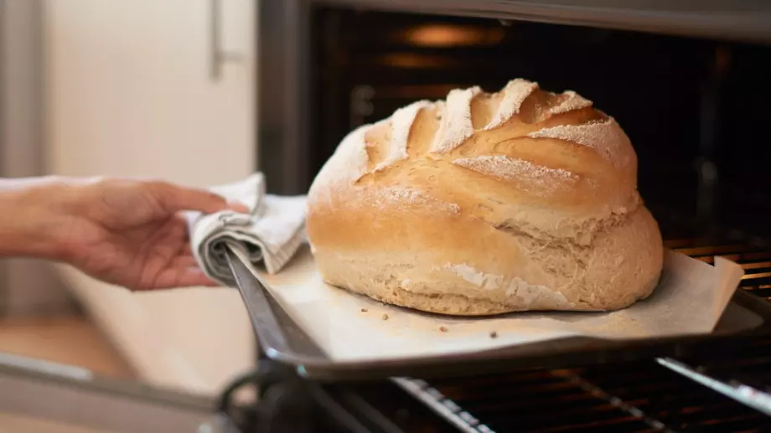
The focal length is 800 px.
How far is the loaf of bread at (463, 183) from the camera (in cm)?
59.4
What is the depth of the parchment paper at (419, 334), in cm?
57.3
